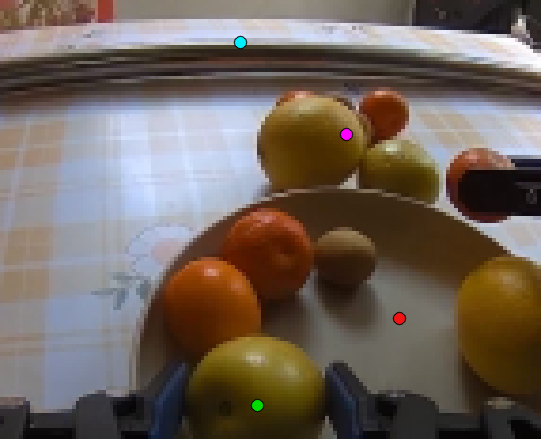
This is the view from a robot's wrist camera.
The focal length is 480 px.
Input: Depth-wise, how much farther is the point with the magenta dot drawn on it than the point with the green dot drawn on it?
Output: Roughly 13.1 cm farther from the camera.
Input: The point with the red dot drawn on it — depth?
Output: It's 21.7 cm away.
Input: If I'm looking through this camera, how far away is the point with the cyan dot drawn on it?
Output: Somewhere near 36.5 cm.
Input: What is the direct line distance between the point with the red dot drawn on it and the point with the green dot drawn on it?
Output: About 11.5 cm, straight-line.
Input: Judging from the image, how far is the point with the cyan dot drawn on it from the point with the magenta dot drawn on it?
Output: Straight line: 16.0 cm.
